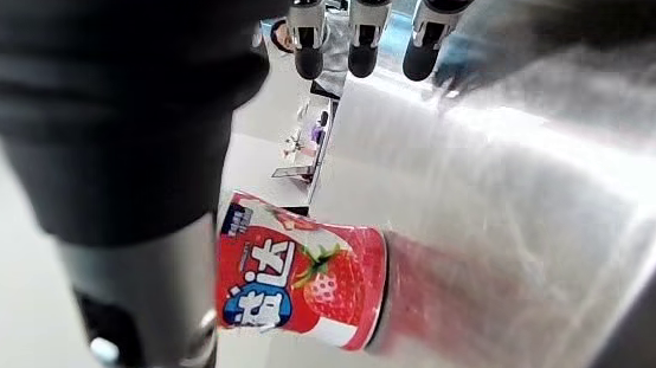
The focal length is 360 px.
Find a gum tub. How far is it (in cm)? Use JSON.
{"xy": [298, 285], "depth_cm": 17.6}
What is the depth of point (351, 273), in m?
0.18
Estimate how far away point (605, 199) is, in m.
0.08
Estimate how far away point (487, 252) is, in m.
0.12
